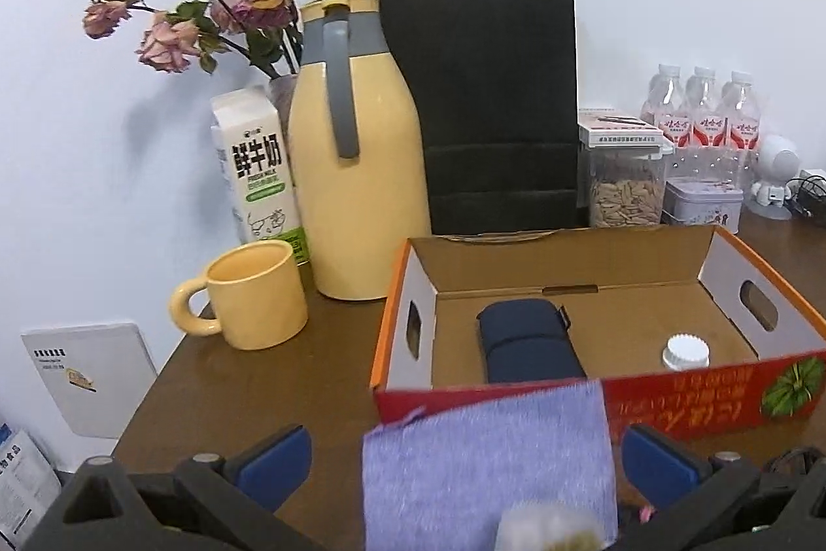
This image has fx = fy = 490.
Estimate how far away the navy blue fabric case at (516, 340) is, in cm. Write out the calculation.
Real size ~ 7.0 cm
Edge pixels: (481, 343), (568, 337)
Apparent size = sqrt((568 - 481)**2 + (343 - 337)**2) = 87 px
Depth = focal length * real size / apparent size = 490 * 7.0 / 87 = 39.4 cm
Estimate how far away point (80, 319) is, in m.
0.81
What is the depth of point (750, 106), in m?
0.61
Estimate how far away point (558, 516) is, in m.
0.18
